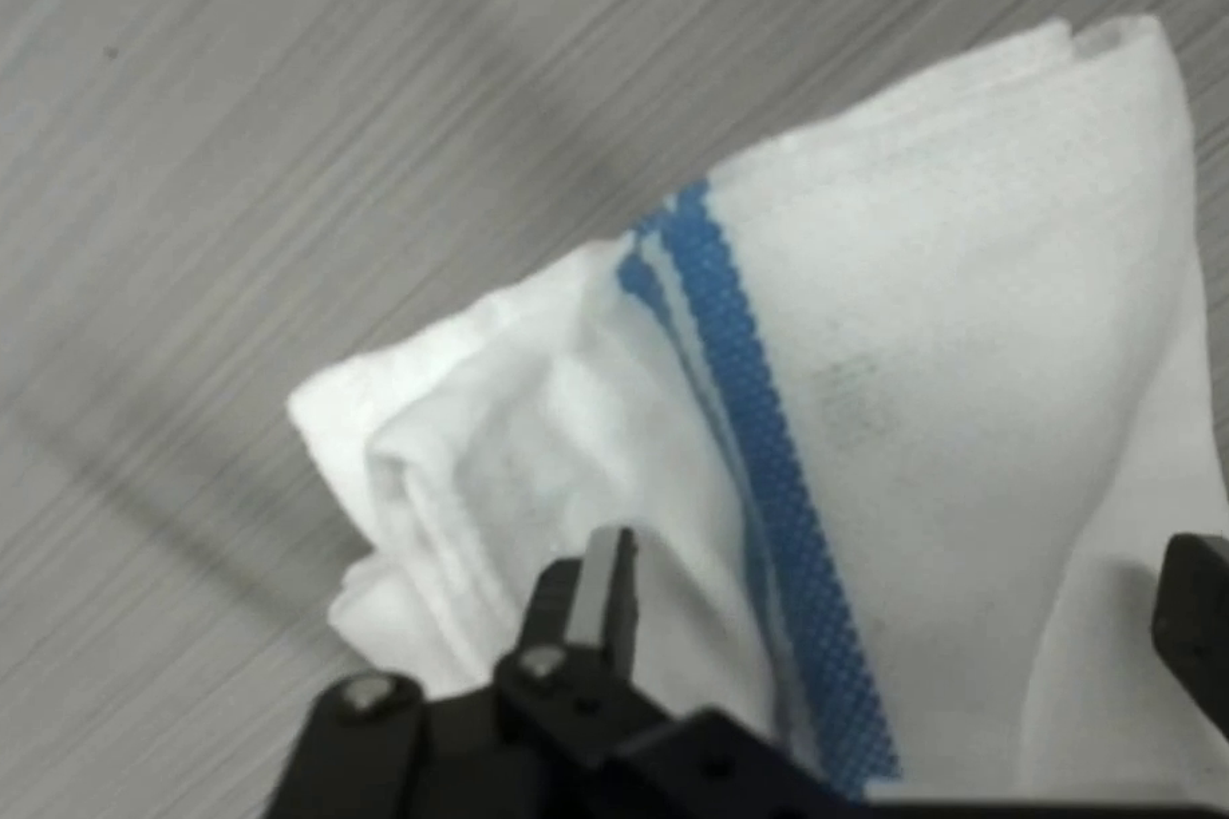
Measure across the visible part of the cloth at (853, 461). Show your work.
Actual size ≈ 14.5 cm
Edges: (357, 527), (1211, 415)
Size in pixels = √((1211 − 357)² + (527 − 415)²) = 861 px
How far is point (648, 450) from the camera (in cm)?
15.6
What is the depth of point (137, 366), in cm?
16.4
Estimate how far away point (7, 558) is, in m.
0.18
